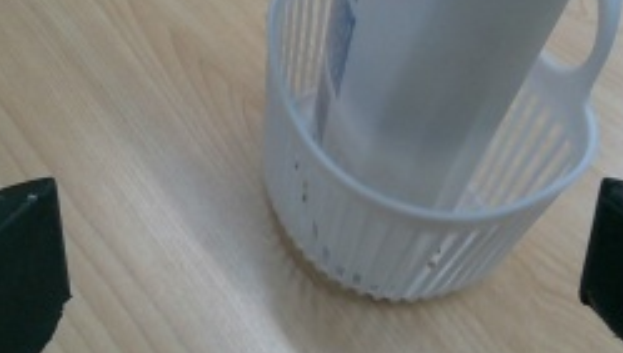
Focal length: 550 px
The basket at pixel (426, 229) lies at roughly 0.16 m from the camera.
Between the loop handle at pixel (604, 3) and the bottle at pixel (456, 16), the distance is 0.06 m.
From pixel (41, 236) to the basket at pixel (426, 229) it is 0.11 m.
In this image, the depth of the loop handle at pixel (604, 3) is roughly 0.16 m.
The image puts the bottle at pixel (456, 16) at a depth of 0.13 m.
Comparing pixel (41, 236) and pixel (293, 206), the smaller distance from the camera belongs to pixel (41, 236).
